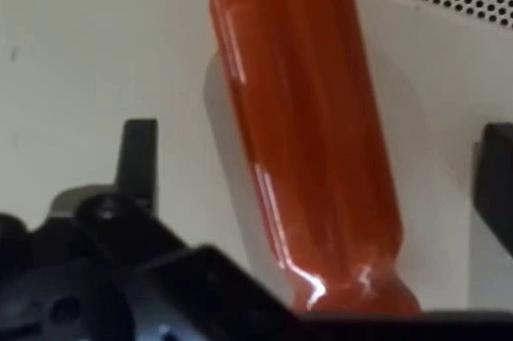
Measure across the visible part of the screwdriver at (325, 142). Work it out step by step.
Real span: about 2.8 cm
Edges: (246, 160), (381, 131)
Apparent span = sqrt((381 - 246)^2 + (160 - 131)^2) = 138 px
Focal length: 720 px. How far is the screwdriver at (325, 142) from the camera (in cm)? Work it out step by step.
Distance = focal length * real span / apparent span = 720 * 2.8 / 138 = 14.6 cm
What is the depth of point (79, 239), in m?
0.114
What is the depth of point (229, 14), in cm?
14.2
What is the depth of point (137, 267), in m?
0.097
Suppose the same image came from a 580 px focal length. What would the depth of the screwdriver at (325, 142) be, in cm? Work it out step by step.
Distance = focal length * real span / apparent span = 580 * 2.8 / 138 = 11.8 cm
